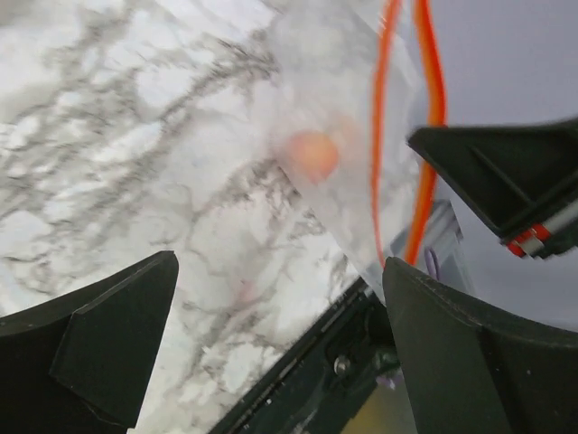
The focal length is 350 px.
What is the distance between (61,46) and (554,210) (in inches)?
15.49

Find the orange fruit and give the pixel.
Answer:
(312, 154)

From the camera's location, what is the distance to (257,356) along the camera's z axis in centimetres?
40.8

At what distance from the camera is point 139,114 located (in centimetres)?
34.9

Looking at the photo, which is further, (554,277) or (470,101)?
(554,277)

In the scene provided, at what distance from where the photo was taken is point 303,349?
0.450 m

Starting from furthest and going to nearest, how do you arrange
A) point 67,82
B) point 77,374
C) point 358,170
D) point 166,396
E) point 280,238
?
point 358,170 → point 280,238 → point 166,396 → point 67,82 → point 77,374

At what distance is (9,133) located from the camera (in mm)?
283

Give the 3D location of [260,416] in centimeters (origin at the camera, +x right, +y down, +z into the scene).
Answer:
(-3.6, 22.5, 40.5)

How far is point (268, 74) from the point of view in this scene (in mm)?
453

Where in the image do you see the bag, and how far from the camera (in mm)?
(339, 100), 532 mm

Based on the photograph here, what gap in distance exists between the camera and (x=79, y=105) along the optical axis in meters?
0.316

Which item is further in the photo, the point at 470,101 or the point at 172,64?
the point at 470,101

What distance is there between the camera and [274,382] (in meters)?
0.421

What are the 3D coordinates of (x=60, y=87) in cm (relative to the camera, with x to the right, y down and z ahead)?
(-20.4, -11.8, 30.8)

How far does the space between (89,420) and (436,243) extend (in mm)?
661

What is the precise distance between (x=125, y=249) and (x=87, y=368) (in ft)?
0.875

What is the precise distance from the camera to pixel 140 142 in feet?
1.138

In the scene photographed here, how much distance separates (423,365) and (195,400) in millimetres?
323
